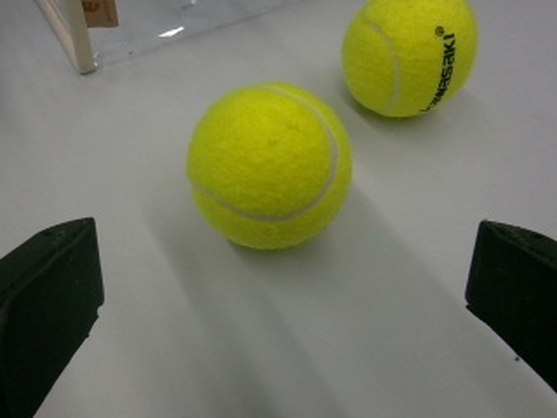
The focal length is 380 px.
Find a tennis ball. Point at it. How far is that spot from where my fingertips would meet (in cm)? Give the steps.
Where the fingertips would meet: pixel (281, 230), depth ≈ 11.2 cm
Tennis ball: pixel (268, 159), depth ≈ 12.3 cm
Forward = object depth - fingertip depth = 12.3 - 11.2 = 1.1 cm
Right of the fingertips ≈ -0.3 cm
Down from the fingertips ≈ -2.2 cm
Distance = sqrt(forward^2 + right^2 + down^2) = sqrt(1.1^2 + (-0.3)^2 + (-2.2)^2) = 2.5 cm
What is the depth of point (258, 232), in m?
0.137
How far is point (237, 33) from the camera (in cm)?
26.1
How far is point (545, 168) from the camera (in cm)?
20.0
